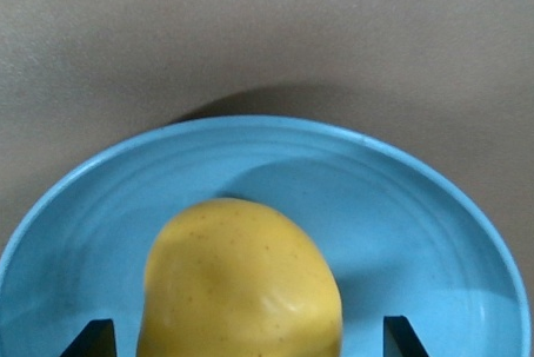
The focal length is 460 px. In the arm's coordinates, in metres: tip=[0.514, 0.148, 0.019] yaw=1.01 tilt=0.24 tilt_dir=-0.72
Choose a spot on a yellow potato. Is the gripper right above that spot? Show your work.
Yellow potato: pixel (240, 319)
Where the gripper would land: (250, 328)
Gap right in the image ≈ 0.001 m
Gap up in the image ≈ 0.025 m
Image right, in the arm's axes = (cos(yaw), sin(yaw)) = (cos(1.01), sin(1.01)) = (0.532, 0.847)
Image up, in the arm's axes = (-sin(yaw), cos(yaw)) = (-0.847, 0.532)
Move = gap right × image right + gap up × image up = 0.001 × (0.532, 0.847) + 0.025 × (-0.847, 0.532) = (-0.021, 0.014) m
New position = tip + move = (0.514, 0.148) + (-0.021, 0.014) = (0.493, 0.162) m
Length of the move = √((-0.021)² + 0.014²) = 0.025 m
Lined up (within 0.02 m)? 0.025 ≥ 0.02, so no
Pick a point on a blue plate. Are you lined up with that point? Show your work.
Blue plate: pixel (431, 232)
Where the gripper would land: (250, 328)
Gap right in the image ≈ 0.066 m
Gap up in the image ≈ 0.031 m
Image right, in the arm's axes = (cos(yaw), sin(yaw)) = (cos(1.01), sin(1.01)) = (0.532, 0.847)
Image up, in the arm's axes = (-sin(yaw), cos(yaw)) = (-0.847, 0.532)
Move = gap right × image right + gap up × image up = 0.066 × (0.532, 0.847) + 0.031 × (-0.847, 0.532) = (0.009, 0.072) m
New position = tip + move = (0.514, 0.148) + (0.009, 0.072) = (0.523, 0.220) m
Length of the move = √(0.009² + 0.072²) = 0.073 m
Lined up (within 0.02 m)? 0.073 ≥ 0.02, so no
